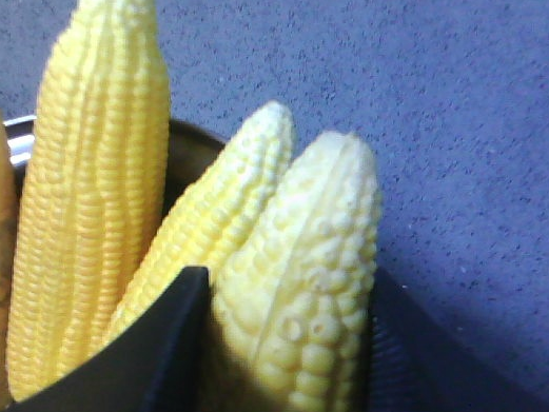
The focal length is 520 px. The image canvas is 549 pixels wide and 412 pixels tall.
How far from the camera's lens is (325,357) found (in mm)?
97

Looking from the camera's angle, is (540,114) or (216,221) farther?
(540,114)

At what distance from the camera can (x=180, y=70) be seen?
413 millimetres

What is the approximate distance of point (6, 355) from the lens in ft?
0.707

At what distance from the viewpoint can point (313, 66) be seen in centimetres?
39.4

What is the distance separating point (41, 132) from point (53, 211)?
0.088ft

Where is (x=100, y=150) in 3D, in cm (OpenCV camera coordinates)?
(-5.6, -1.8, 17.0)

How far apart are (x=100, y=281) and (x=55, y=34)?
13.52 inches

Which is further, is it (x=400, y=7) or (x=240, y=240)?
(x=400, y=7)

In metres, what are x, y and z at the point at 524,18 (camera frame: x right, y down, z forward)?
(0.186, -0.140, 0.381)

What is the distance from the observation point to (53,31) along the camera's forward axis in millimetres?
455

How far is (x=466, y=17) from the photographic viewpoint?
39.1cm

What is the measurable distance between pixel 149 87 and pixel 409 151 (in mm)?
222

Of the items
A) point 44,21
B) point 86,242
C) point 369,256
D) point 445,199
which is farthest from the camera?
point 44,21

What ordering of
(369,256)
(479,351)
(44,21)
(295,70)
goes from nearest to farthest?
(369,256)
(479,351)
(295,70)
(44,21)

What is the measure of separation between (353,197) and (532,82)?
30.0 cm

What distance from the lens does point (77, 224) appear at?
7.08 inches

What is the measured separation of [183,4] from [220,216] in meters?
0.344

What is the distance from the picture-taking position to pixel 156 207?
0.185 metres

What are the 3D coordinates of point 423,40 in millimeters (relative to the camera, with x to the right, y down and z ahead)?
(112, -125, 388)

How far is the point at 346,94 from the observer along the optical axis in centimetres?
37.7

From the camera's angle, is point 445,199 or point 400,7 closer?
point 445,199

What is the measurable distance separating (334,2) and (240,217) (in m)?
0.320
